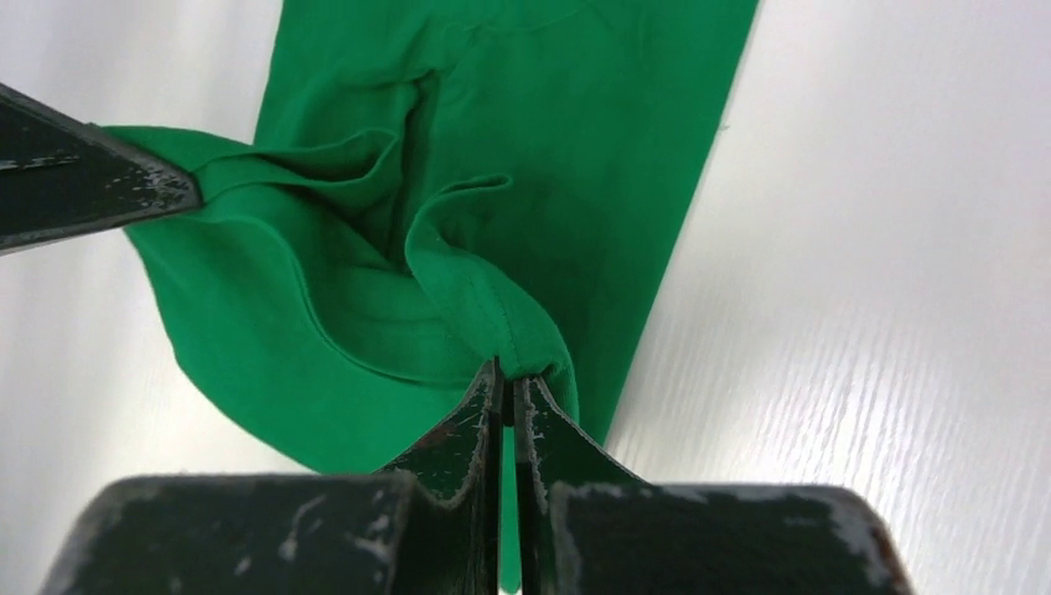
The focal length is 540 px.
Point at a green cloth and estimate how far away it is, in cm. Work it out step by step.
Location: (505, 93)
Endpoints: (129, 236), (676, 236)
Size in pixels = 676 - 129 = 547 px
Real size ≈ 22.2 cm
Depth = focal length * real size / size in pixels = 540 * 22.2 / 547 = 21.9 cm
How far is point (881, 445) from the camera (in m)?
0.201
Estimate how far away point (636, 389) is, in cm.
23.1
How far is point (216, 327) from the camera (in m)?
0.236
